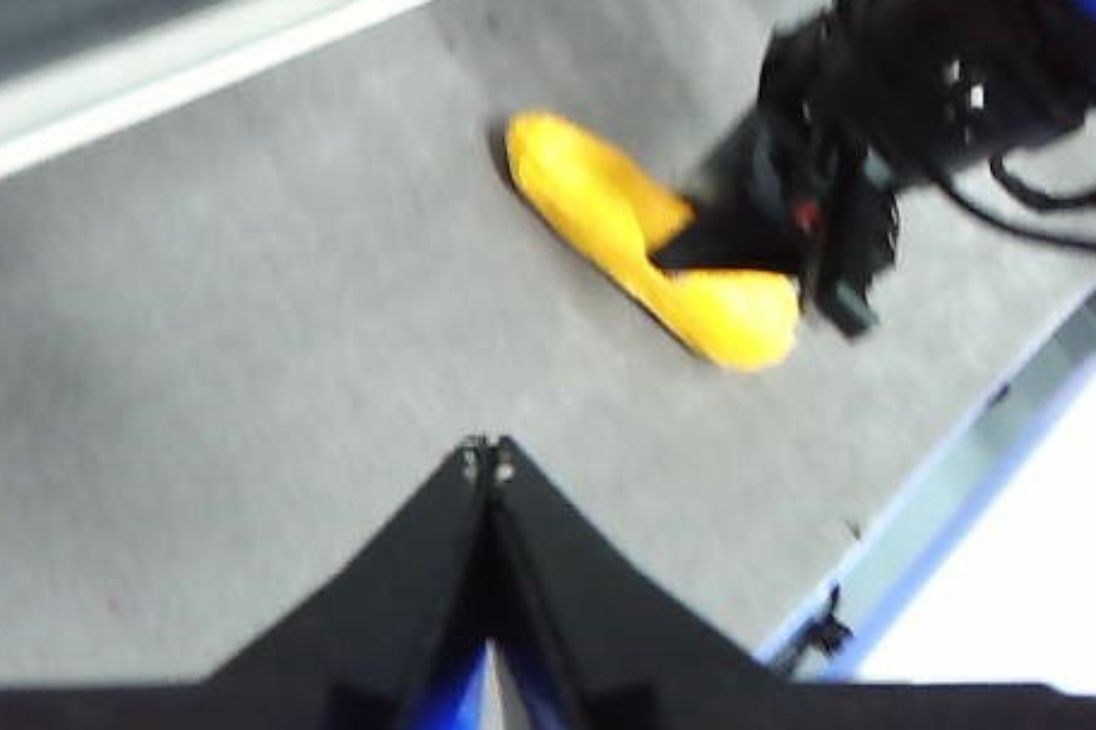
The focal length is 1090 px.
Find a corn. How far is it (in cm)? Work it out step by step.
Pixel: (638, 241)
Opposite edges: (612, 280), (675, 195)
Span in pixels = √((675 - 612)² + (280 - 195)²) = 106 px
Real span ≈ 3.9 cm
Depth = focal length · real span / span in pixels = 1090 · 3.9 / 106 = 40.1 cm
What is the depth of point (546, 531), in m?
0.102
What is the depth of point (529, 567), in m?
0.095
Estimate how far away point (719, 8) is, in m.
0.513
